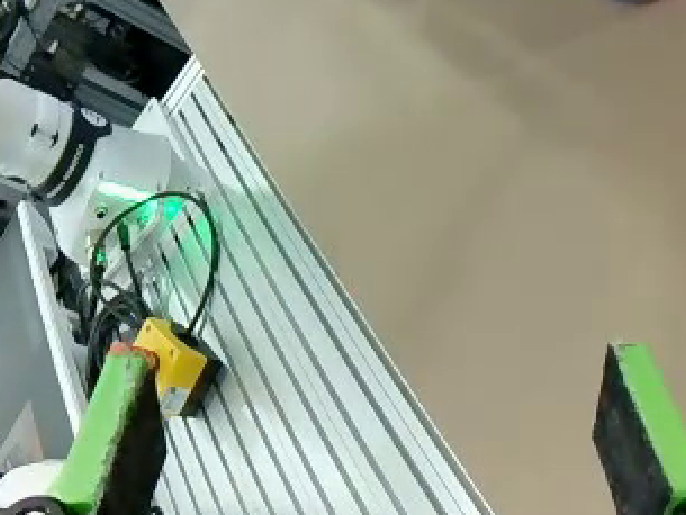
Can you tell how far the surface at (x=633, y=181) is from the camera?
It's roughly 38.9cm from the lens.

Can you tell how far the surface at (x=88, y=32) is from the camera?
It's roughly 243.6cm from the lens.

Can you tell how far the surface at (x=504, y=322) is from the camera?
It's roughly 42.1cm from the lens.

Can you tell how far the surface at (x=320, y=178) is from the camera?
It's roughly 57.0cm from the lens.

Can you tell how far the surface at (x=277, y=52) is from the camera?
It's roughly 65.8cm from the lens.

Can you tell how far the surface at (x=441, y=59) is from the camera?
It's roughly 51.4cm from the lens.

